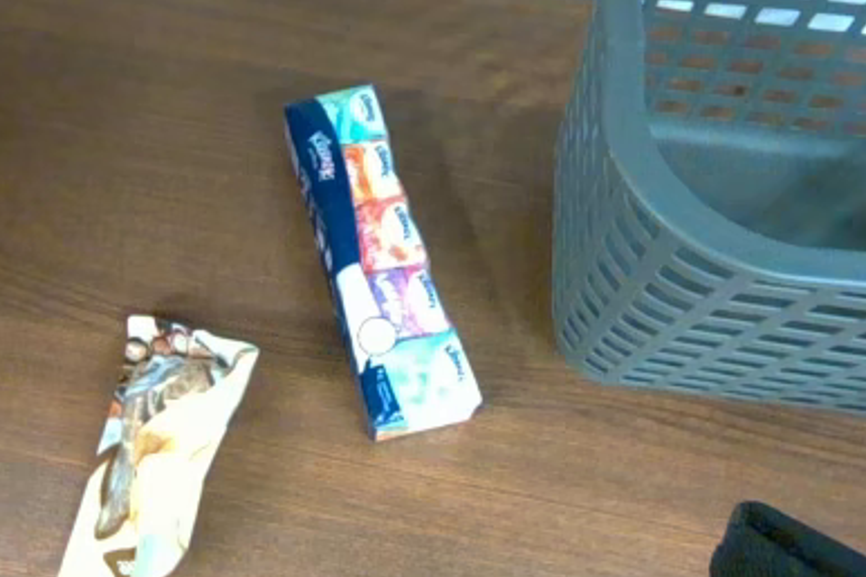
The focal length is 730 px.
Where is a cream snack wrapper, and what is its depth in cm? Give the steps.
Location: (187, 367)
Endpoints: (92, 475), (197, 510)
Apparent span = sqrt((197 - 92)^2 + (510 - 475)^2) = 111 px
True span: about 7.5 cm
Depth = focal length * true span / apparent span = 730 * 7.5 / 111 = 49.3 cm
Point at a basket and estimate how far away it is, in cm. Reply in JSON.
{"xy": [811, 169], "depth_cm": 58.5}
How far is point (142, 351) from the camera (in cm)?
52.6
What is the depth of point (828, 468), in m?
0.511
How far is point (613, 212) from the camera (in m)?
0.342
